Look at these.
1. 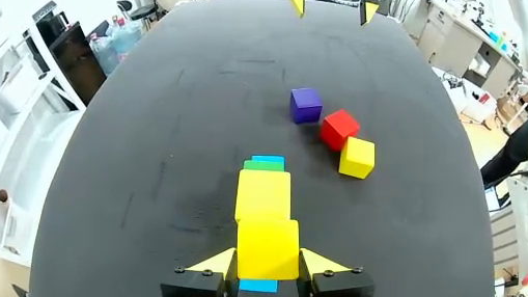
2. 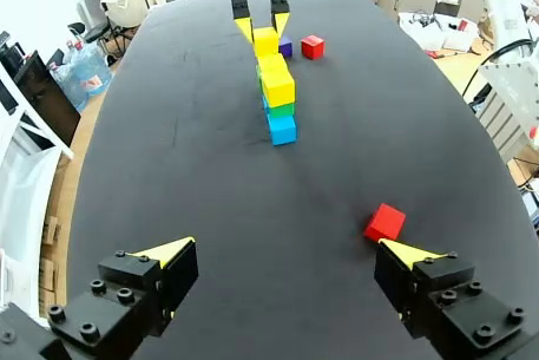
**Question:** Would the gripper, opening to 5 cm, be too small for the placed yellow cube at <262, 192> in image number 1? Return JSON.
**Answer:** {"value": false}

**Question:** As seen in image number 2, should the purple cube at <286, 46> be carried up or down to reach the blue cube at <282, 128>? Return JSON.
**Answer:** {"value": "down"}

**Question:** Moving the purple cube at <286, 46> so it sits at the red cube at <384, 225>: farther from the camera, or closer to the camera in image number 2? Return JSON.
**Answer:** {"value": "closer"}

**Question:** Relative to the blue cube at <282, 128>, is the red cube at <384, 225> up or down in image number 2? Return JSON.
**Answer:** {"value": "down"}

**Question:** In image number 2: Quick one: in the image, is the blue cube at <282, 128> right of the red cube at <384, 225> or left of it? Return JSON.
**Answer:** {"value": "left"}

